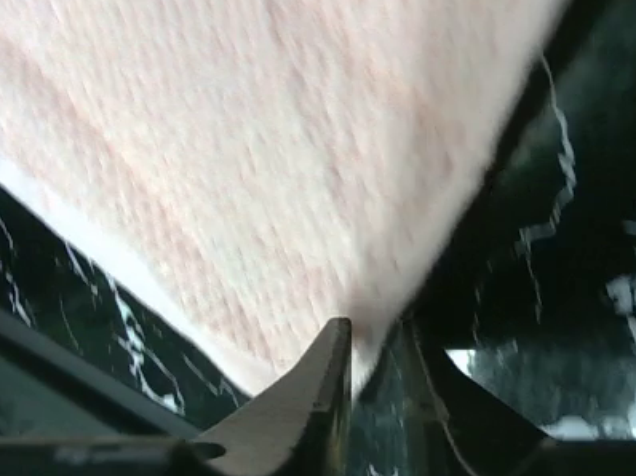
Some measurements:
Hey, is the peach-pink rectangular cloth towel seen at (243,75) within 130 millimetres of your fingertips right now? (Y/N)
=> Y
